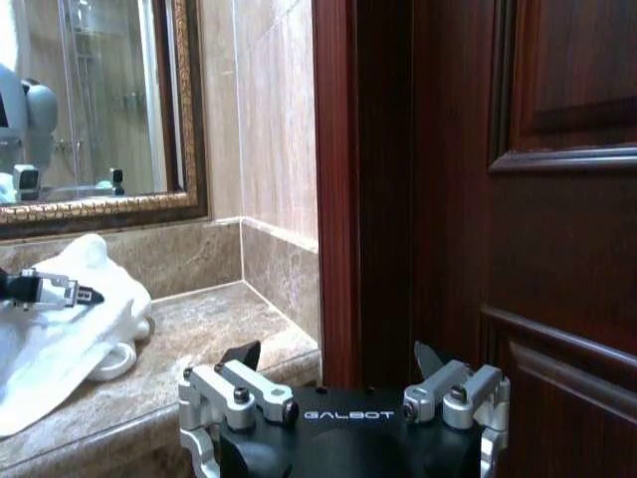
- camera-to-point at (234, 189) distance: 792 millimetres.
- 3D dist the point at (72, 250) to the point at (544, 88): 668 millimetres.
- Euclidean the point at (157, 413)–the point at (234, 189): 473 millimetres.
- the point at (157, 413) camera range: 394 millimetres.
